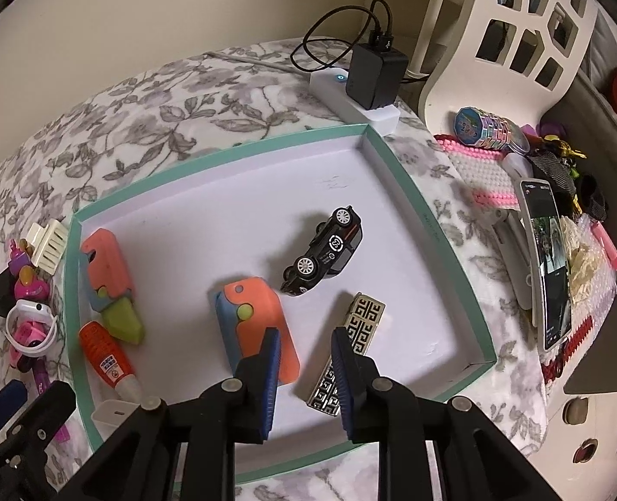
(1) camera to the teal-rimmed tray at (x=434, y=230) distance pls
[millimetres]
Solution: 187
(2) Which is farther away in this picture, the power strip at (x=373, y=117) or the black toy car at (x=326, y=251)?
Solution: power strip
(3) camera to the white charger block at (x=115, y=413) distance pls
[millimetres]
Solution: 104
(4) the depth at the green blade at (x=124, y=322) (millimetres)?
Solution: 149
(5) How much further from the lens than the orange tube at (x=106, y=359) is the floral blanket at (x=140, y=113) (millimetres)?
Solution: 136
